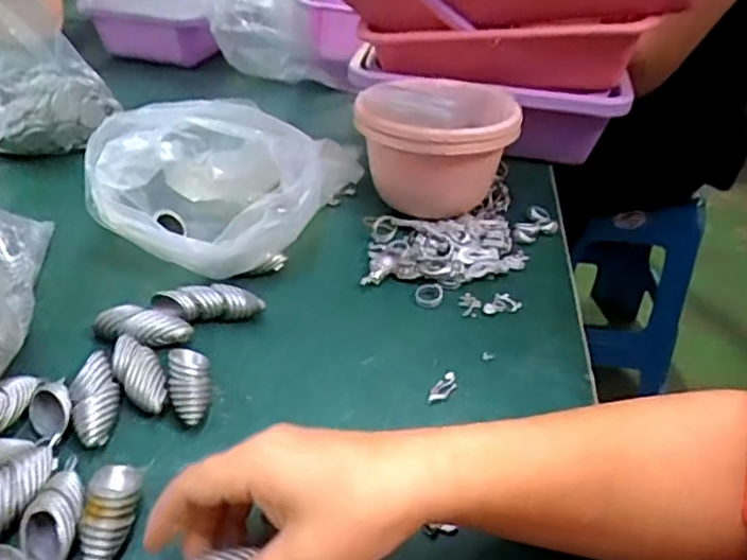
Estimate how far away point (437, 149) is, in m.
0.55
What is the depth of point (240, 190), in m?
0.50
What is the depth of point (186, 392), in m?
0.41
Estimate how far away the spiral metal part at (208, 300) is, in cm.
49.0
